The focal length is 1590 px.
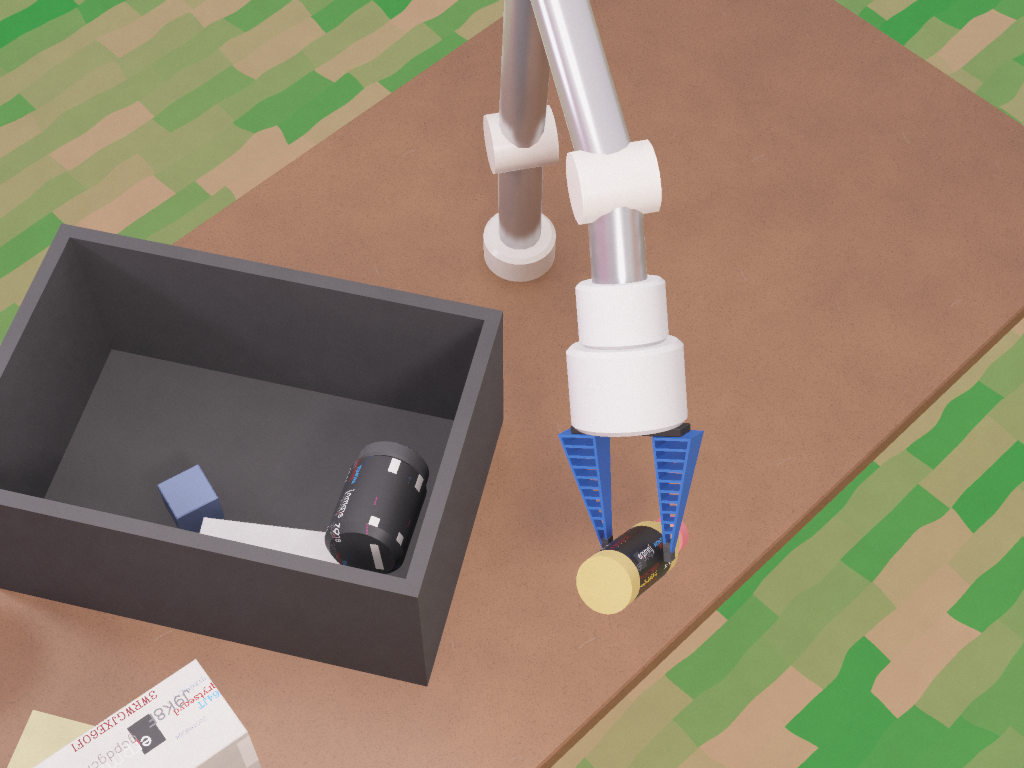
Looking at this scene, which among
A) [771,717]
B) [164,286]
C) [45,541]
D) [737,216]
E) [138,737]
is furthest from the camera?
[771,717]

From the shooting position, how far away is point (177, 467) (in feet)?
4.57

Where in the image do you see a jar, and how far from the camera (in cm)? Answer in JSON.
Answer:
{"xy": [378, 508], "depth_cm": 123.7}

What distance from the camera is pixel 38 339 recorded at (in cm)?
129.8

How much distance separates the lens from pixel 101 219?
100.22 inches

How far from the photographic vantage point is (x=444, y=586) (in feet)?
4.15

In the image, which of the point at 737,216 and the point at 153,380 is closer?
the point at 153,380

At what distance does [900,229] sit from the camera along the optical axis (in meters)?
1.54

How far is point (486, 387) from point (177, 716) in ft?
1.23

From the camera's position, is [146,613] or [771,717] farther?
[771,717]

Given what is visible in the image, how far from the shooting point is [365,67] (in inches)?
107.33

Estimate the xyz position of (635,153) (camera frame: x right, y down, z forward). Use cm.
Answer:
(8.6, -16.0, 110.3)

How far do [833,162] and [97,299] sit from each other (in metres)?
0.73

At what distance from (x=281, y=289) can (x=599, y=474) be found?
0.33 metres

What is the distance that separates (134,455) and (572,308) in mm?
422

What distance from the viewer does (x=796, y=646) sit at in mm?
2153

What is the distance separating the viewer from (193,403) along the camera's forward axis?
142.7cm

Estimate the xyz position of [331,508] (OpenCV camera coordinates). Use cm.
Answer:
(-15.6, 10.8, 137.0)
